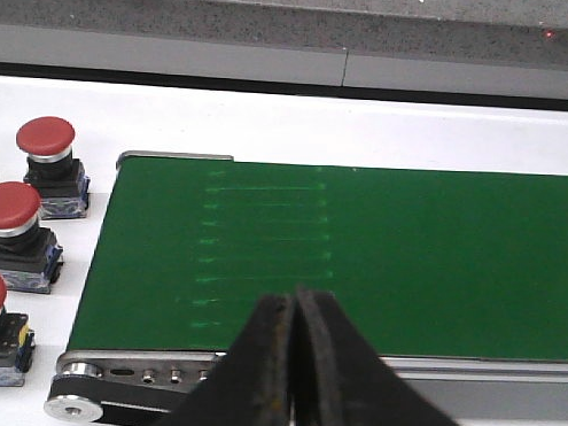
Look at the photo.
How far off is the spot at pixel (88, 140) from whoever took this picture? ~49.9cm
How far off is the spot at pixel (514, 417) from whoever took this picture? ~35.4cm
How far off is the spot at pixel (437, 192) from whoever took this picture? ~38.8cm
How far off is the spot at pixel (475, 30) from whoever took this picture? ~51.2cm
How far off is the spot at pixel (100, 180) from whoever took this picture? ~46.7cm
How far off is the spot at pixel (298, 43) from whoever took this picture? ~52.7cm
